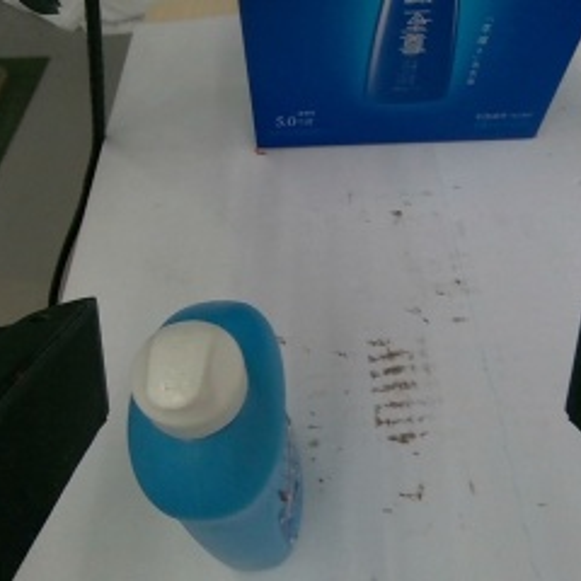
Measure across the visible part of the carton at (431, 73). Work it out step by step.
True size ≈ 24.0 cm
Edge pixels: (250, 73), (562, 73)
Apparent size = 562 - 250 = 312 px
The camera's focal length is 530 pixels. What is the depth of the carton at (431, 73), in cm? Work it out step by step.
Distance = focal length · true size / apparent size = 530 · 24.0 / 312 = 40.8 cm
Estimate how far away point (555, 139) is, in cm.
45.8
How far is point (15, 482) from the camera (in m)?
0.067
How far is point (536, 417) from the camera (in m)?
0.326
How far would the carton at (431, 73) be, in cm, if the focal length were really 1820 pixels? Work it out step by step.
Distance = focal length · true size / apparent size = 1820 · 24.0 / 312 = 140.0 cm
